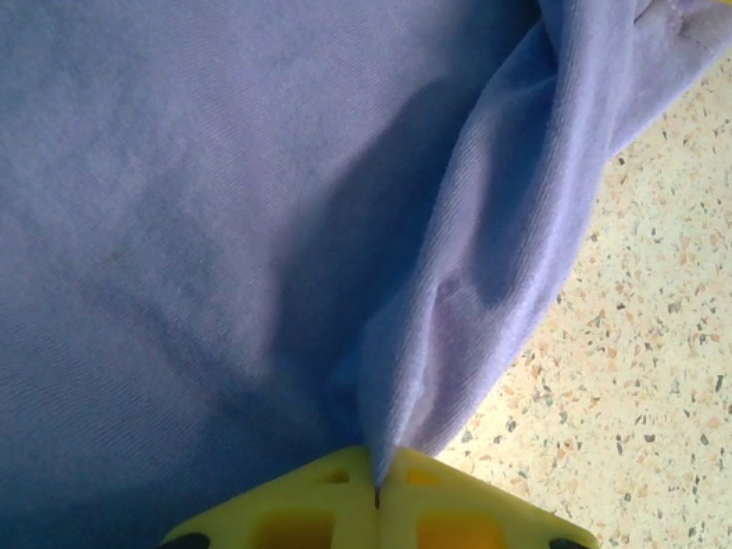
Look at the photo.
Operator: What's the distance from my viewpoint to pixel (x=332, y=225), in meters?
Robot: The camera is 0.106 m from pixel (x=332, y=225).
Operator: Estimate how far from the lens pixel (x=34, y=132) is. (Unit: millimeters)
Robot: Maybe 86 mm.
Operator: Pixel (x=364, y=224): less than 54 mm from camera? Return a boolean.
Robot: false
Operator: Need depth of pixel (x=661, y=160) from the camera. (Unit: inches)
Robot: Approximately 6.1 in.
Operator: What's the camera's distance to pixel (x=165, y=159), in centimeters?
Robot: I'd estimate 9.2 cm.
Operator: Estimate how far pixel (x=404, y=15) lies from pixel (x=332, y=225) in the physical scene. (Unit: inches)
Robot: Roughly 2.0 in.
